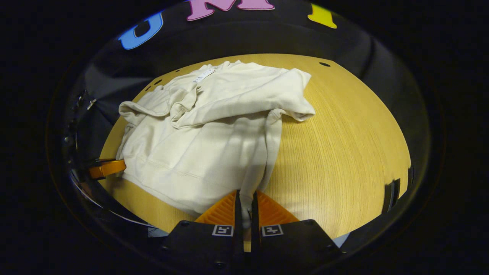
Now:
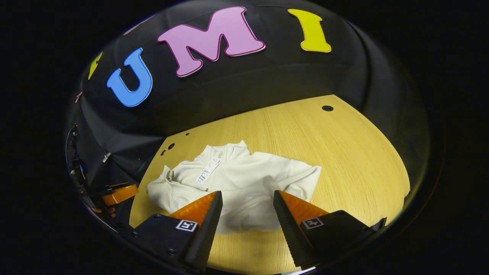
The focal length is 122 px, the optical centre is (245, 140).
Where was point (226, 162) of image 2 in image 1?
[221, 70]
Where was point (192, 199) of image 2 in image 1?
[178, 96]
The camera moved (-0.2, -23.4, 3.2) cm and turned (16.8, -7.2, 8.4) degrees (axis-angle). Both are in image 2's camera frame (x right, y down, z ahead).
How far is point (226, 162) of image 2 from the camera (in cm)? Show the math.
Match in image 1: (221, 70)
Lens distortion: too large to triangulate
Estimated depth ≈ 40.2 cm
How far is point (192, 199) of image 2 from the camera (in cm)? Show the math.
Match in image 1: (178, 96)
Lens distortion: too large to triangulate
Estimated depth ≈ 31.3 cm
